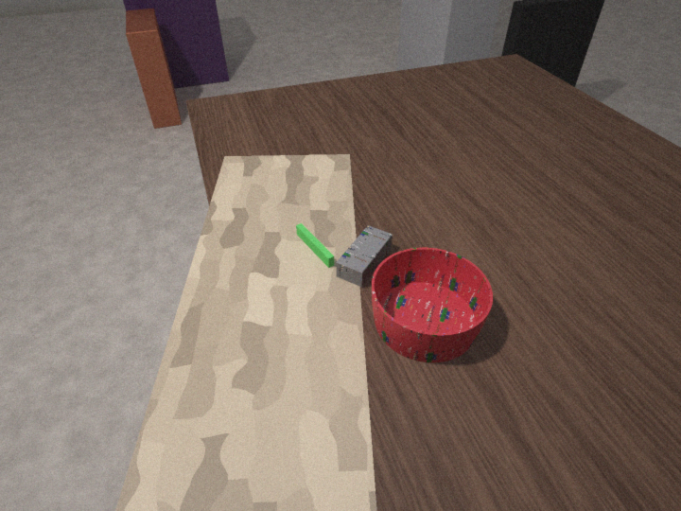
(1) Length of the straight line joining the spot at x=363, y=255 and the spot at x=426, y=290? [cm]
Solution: Roughly 9cm.
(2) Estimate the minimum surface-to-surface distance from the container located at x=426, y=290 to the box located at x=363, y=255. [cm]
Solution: Roughly 3cm.
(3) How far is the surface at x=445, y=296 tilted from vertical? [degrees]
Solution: Roughly 90°.
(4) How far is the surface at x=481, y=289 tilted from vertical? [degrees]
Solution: Roughly 4°.
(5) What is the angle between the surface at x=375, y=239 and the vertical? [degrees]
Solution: Roughly 90°.
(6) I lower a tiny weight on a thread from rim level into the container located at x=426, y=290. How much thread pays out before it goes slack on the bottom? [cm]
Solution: Roughly 5cm.
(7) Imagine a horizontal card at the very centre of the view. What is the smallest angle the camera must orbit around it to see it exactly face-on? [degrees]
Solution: Roughly 47°.
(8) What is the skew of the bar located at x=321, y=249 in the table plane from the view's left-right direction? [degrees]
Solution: Roughly 56°.
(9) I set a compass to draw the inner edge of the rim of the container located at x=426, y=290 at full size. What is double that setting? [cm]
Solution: Roughly 13cm.
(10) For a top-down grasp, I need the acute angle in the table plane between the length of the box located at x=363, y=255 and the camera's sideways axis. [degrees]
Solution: Roughly 60°.
